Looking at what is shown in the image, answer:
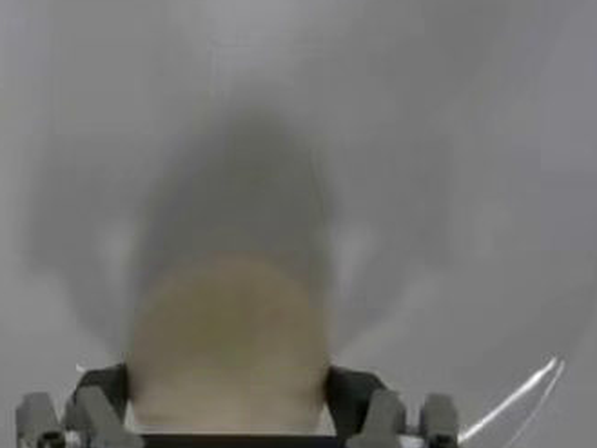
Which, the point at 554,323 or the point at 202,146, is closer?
the point at 202,146

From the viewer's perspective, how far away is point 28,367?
227 mm

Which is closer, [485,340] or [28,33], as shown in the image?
[28,33]

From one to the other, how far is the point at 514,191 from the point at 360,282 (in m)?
0.07

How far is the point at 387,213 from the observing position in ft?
0.82

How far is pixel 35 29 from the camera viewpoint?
22.0cm

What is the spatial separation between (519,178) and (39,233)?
0.642 ft

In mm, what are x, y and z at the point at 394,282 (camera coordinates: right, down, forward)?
(38, 24, 254)

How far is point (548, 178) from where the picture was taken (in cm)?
25.9

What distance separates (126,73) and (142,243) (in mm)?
68

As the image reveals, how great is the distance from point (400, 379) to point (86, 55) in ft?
0.60

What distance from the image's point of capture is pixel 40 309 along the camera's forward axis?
0.747ft

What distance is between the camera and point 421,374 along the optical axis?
0.839 ft

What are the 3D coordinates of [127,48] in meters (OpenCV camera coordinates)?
(-0.067, -0.069, 0.228)

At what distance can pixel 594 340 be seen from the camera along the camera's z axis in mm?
277

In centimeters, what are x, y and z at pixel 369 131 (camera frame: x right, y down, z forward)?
(2.7, -3.7, 24.8)

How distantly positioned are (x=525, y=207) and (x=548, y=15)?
0.245ft

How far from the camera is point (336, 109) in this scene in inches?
9.65

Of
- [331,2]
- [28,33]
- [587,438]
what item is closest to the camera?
[28,33]

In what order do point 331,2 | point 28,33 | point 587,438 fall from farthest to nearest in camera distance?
point 587,438, point 331,2, point 28,33

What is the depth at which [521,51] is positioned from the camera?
0.25 metres

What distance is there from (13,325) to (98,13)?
0.425 feet

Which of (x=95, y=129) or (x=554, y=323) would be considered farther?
(x=554, y=323)
